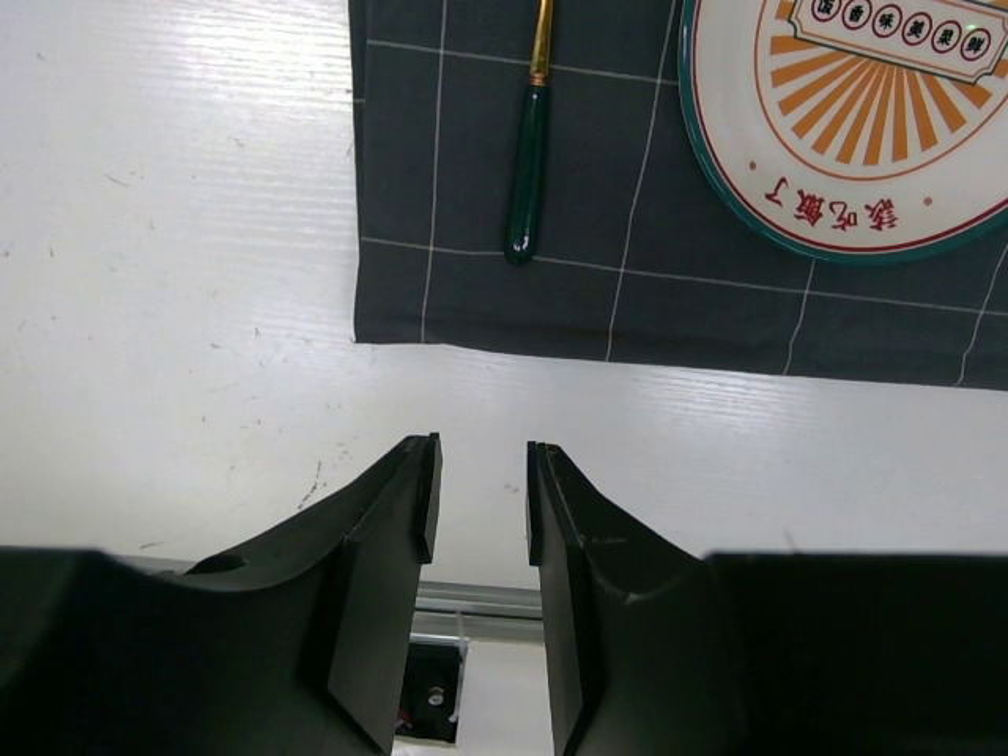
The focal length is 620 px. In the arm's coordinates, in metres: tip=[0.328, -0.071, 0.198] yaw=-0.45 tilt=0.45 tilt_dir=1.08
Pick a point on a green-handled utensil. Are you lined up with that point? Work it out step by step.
Green-handled utensil: pixel (529, 164)
Spot straight below the gripper: (487, 269)
Error right in the image ≈ 0.020 m
Error up in the image ≈ 0.050 m
Image right, in the arm's axes = (cos(yaw), sin(yaw)) = (cos(-0.45), sin(-0.45)) = (0.900, -0.435)
Image up, in the arm's axes = (-sin(yaw), cos(yaw)) = (0.435, 0.900)
Move = error right × image right + error up × image up = 0.020 × (0.900, -0.435) + 0.050 × (0.435, 0.900) = (0.040, 0.036) m
Goal = tip + move = (0.328, -0.071) + (0.040, 0.036) = (0.368, -0.035) m
Distance to move = √(0.040² + 0.036²) = 0.054 m
Lined up (within 0.02 m)? 0.054 ≥ 0.02, so no
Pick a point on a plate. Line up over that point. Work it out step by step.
Plate: pixel (848, 118)
Spot straight below the gripper: (487, 269)
Error right in the image ≈ 0.165 m
Error up in the image ≈ 0.072 m
Image right, in the arm's axes = (cos(yaw), sin(yaw)) = (cos(-0.45), sin(-0.45)) = (0.900, -0.435)
Image up, in the arm's axes = (-sin(yaw), cos(yaw)) = (0.435, 0.900)
Move = error right × image right + error up × image up = 0.165 × (0.900, -0.435) + 0.072 × (0.435, 0.900) = (0.180, -0.007) m
Goal = tip + move = (0.328, -0.071) + (0.180, -0.007) = (0.508, -0.078) m
Distance to move = √(0.180² + (-0.007)²) = 0.180 m
Lined up already (within 0.02 m)? 0.180 ≥ 0.02, so no
